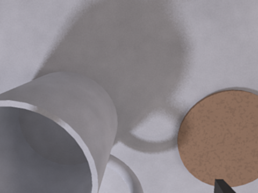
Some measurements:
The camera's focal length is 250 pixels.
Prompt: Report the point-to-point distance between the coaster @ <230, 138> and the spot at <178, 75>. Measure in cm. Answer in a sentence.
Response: The distance from the coaster @ <230, 138> to the spot at <178, 75> is 7.0 cm.

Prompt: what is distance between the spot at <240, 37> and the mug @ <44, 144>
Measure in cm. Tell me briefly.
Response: Straight-line distance, the spot at <240, 37> to the mug @ <44, 144>: 18.7 cm.

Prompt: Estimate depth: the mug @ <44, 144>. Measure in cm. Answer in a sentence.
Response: The picture puts the mug @ <44, 144> at a depth of 22.2 cm.

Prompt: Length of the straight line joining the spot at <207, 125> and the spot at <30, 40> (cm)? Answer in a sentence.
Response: The straight-line distance between the spot at <207, 125> and the spot at <30, 40> is 16.1 cm.

